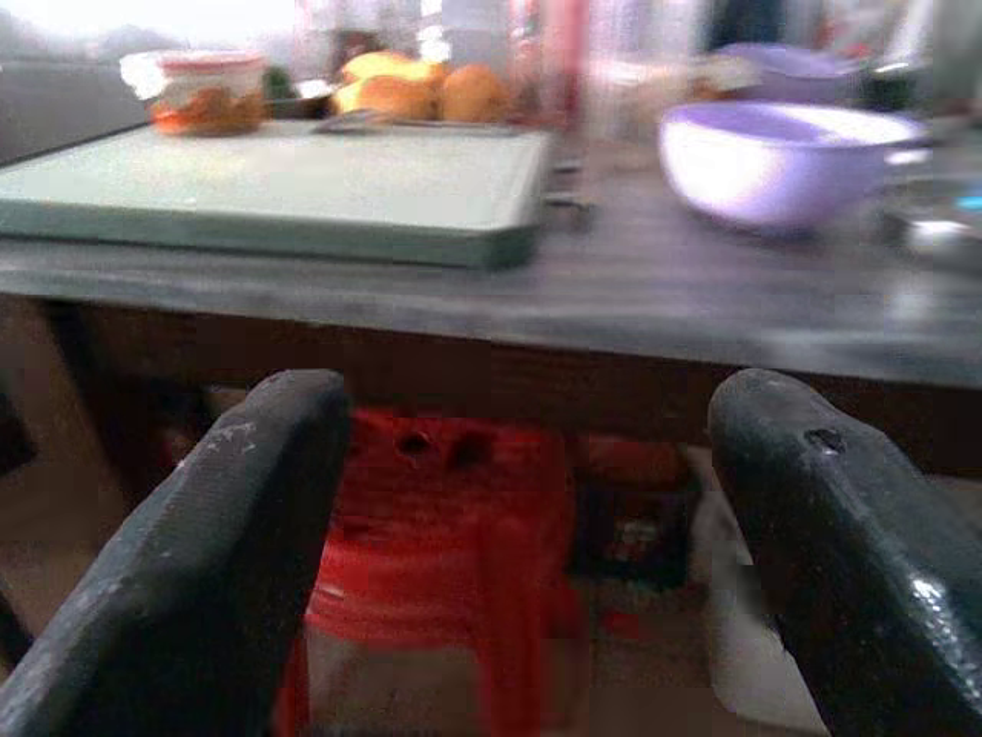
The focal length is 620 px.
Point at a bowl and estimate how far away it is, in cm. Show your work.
Pixel: (758, 165)
Edge pixels: (662, 156), (884, 175)
Span in pixels = √((884 - 662)² + (175 - 156)²) = 223 px
Real span ≈ 12.5 cm
Depth = focal length × real span / span in pixels = 620 × 12.5 / 223 = 34.8 cm
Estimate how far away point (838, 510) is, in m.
0.064
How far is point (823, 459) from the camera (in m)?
0.069
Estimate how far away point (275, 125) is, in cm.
56.4
